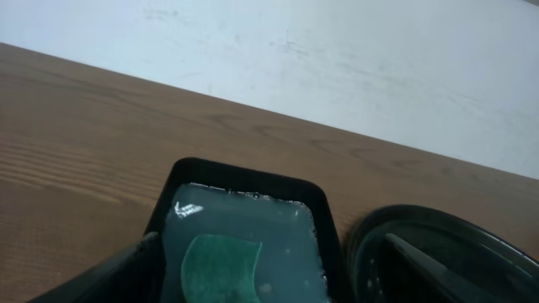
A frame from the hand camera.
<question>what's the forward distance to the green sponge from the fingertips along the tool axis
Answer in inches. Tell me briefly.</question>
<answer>About 4.1 inches, forward only.</answer>
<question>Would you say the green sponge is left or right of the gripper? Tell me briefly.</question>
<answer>Left, no doubt.</answer>
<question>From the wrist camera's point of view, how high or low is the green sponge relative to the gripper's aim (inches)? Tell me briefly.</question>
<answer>Offset is 4.6 inches down.</answer>
